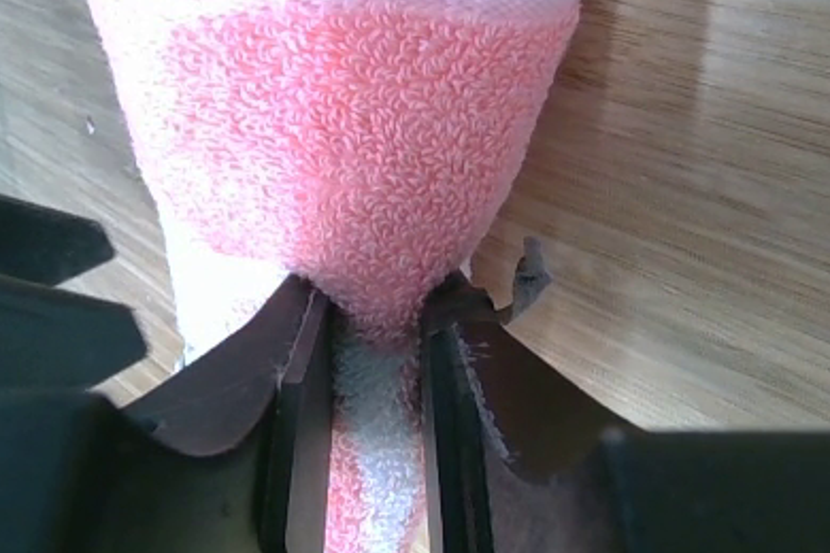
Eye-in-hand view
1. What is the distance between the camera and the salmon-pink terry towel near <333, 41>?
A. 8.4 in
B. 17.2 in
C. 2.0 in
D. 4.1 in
D.
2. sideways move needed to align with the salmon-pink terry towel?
Left by 0.2 in
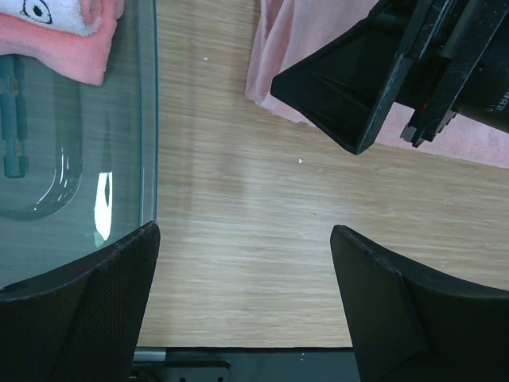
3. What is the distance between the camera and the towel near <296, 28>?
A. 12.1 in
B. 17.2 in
A.
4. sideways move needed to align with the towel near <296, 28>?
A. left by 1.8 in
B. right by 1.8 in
B.
